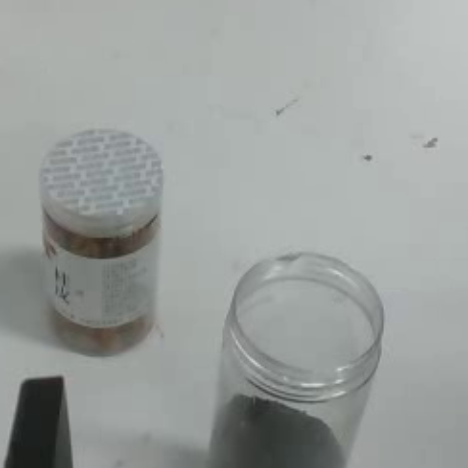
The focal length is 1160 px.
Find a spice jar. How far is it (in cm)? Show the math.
Position in the image: (100, 175)
Edges: (45, 242), (158, 242)
Span in the image = 158 − 45 = 113 px
True span ≈ 5.9 cm
Distance = focal length × true span ÷ span in the image = 1160 × 5.9 ÷ 113 = 60.6 cm
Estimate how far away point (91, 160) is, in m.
0.595
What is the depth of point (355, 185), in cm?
75.1
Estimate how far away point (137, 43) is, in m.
0.842
